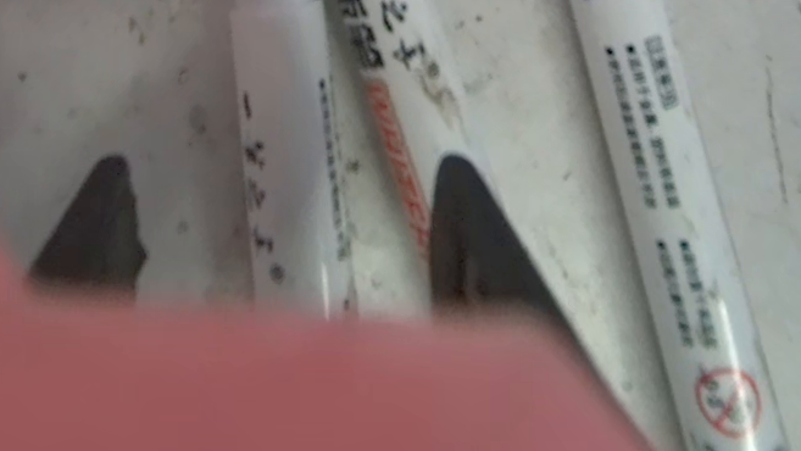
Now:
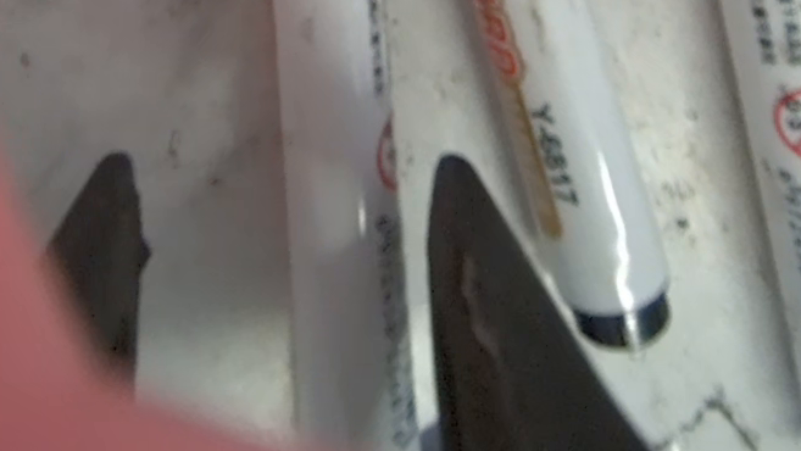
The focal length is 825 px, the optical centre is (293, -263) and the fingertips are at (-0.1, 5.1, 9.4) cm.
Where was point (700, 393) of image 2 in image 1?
out of view
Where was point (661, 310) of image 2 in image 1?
out of view
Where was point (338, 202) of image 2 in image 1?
out of view
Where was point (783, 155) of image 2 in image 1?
[706, 430]
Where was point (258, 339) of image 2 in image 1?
out of view
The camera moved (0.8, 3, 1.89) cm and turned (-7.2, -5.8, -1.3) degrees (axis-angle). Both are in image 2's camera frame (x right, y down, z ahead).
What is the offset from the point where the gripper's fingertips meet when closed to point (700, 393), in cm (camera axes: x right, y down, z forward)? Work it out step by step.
Same point in image 1: out of view, so can't triangulate
Depth ≈ 11.2 cm
Right of the camera ≈ 5.6 cm
Down from the camera ≈ 8.4 cm
Offset = (right, down, depth) - fingertips = (5.6, 8.4, 11.2) - (-0.1, 5.1, 9.4) = (5.7, 3.3, 1.8) cm
Would the fingertips close on that exact spot? no
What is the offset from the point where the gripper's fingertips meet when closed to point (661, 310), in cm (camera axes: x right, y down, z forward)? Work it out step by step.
Same point in image 1: out of view, so can't triangulate
Depth ≈ 9.8 cm
Right of the camera ≈ 4.4 cm
Down from the camera ≈ 6.4 cm
Offset = (right, down, depth) - fingertips = (4.4, 6.4, 9.8) - (-0.1, 5.1, 9.4) = (4.5, 1.3, 0.4) cm
Would the fingertips close on that exact spot? maybe
